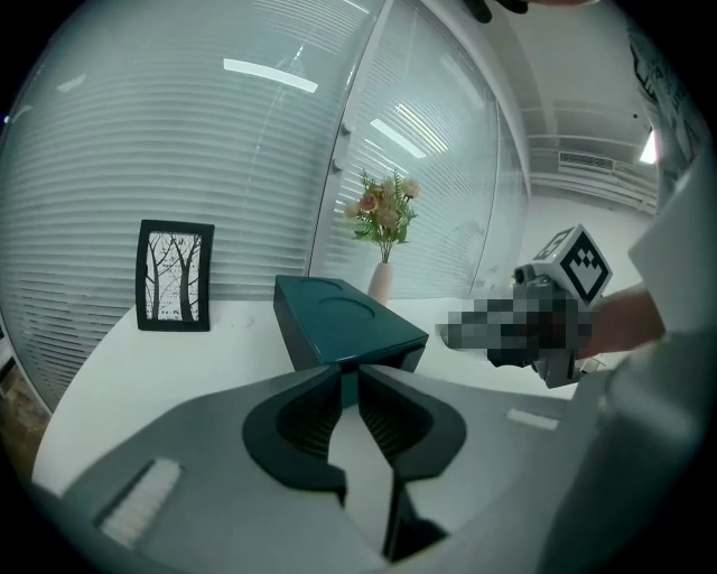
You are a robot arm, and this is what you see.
- Point (445, 246) vs point (289, 336): is the first one nearer the camera? Reply YES or NO.
= NO
- Point (481, 231) vs point (362, 314): is the first one nearer the camera? Reply YES or NO.
= NO
- Point (416, 218) vs point (407, 168): is the first one nearer the camera? Reply YES or NO.
= NO
- I'd like the distance from the camera to point (248, 313). In cm, please. Number only.
= 27.8
